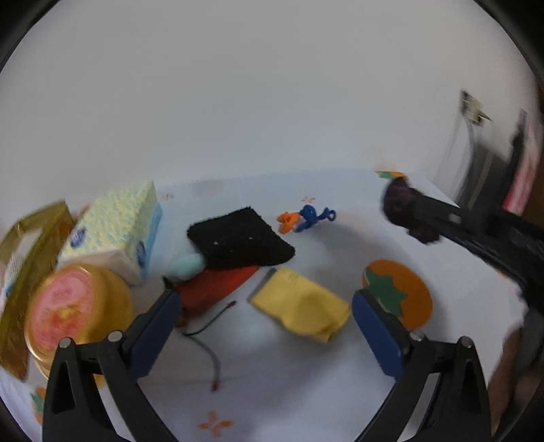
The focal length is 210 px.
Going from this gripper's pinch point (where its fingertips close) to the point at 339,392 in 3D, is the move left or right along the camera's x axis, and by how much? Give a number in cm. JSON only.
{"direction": "right", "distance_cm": 5.0}

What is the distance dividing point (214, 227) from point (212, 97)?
0.654 ft

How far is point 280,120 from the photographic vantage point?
29.4cm

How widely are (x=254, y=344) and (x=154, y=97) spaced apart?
1.088 feet

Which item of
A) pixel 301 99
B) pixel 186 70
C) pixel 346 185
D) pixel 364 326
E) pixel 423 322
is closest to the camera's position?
pixel 364 326

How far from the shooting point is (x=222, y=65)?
8.54 inches

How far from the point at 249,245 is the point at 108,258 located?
5.04 inches

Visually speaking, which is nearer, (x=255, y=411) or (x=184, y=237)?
(x=255, y=411)

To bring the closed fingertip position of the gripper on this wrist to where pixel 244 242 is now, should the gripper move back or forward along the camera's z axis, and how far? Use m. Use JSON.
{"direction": "forward", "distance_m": 0.052}

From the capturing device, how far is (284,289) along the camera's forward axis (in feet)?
0.51

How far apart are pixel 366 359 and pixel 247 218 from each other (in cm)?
17.8

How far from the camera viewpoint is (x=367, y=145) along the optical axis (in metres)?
0.35

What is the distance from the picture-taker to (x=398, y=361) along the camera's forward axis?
53 mm

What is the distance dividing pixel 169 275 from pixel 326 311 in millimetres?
131

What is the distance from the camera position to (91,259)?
134mm

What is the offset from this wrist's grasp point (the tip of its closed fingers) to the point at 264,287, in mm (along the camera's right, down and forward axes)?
(-2, 9, 32)

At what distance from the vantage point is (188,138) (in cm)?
28.2

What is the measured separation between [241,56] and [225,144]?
145mm

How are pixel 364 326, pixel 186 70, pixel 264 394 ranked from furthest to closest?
pixel 186 70 → pixel 264 394 → pixel 364 326

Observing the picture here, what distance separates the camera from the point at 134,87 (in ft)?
0.66

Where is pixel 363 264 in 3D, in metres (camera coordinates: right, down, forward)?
(0.102, 0.032, 0.200)

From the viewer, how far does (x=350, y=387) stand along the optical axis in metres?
0.11

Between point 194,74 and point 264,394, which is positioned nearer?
point 264,394

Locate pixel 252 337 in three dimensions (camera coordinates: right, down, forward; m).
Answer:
(-0.011, 0.077, 0.141)

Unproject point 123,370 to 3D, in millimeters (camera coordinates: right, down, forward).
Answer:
(-46, 44, 44)

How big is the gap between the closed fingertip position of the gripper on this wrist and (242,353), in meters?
0.05

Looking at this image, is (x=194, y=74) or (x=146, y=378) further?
(x=194, y=74)
